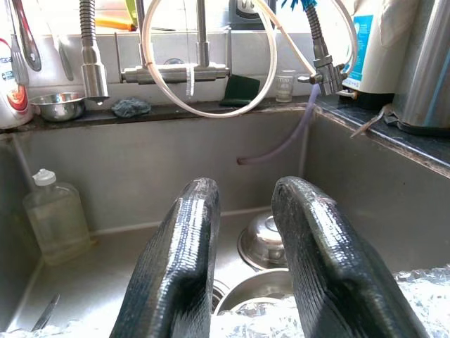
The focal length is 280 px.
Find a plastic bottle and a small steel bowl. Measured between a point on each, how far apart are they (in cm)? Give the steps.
Plastic bottle: at (53, 208), depth ≈ 44.6 cm
Small steel bowl: at (60, 107), depth ≈ 44.9 cm
Difference in the image plane ≈ 16.3 cm
Depth difference = 44.9 - 44.6 = 0.3 cm
Distance = √(difference in the image plane² + depth difference²) = √(16.3² + 0.3²) = 16.3 cm
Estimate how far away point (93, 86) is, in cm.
28.4
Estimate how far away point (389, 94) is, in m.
0.467
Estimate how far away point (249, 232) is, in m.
0.514
